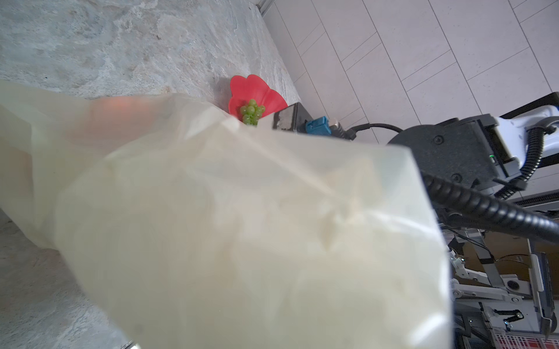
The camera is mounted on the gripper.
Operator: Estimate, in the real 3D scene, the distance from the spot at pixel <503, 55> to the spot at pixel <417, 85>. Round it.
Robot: about 18cm
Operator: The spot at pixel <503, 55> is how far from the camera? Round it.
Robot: about 51cm
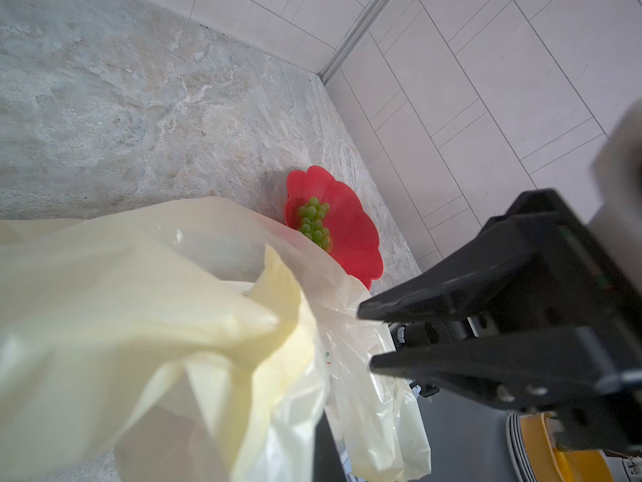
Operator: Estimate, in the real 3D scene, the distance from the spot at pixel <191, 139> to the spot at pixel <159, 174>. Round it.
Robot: about 9cm
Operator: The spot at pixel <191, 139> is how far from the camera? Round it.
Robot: about 42cm
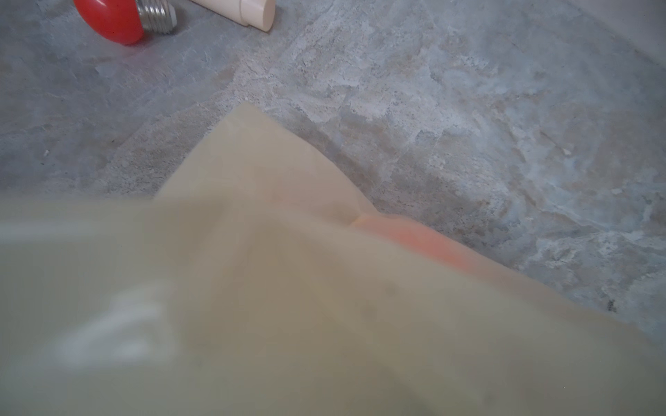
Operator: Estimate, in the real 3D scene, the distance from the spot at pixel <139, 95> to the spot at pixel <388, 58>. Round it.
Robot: about 23cm
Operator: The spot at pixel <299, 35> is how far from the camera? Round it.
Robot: about 23cm
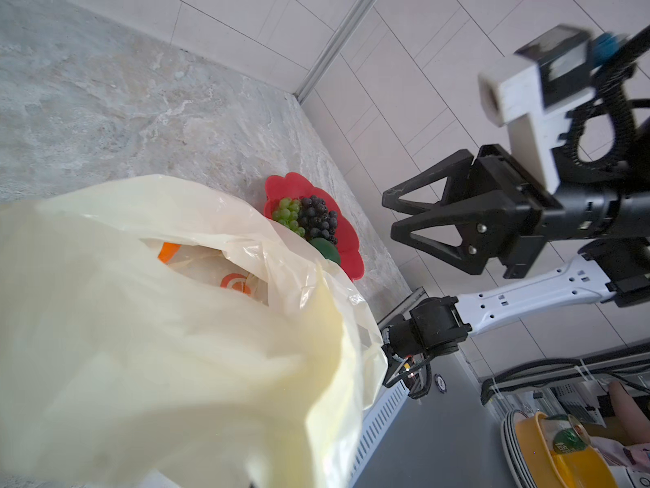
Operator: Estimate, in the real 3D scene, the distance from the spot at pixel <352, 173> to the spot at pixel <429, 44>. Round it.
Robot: about 36cm
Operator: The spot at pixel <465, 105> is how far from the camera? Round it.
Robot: about 75cm
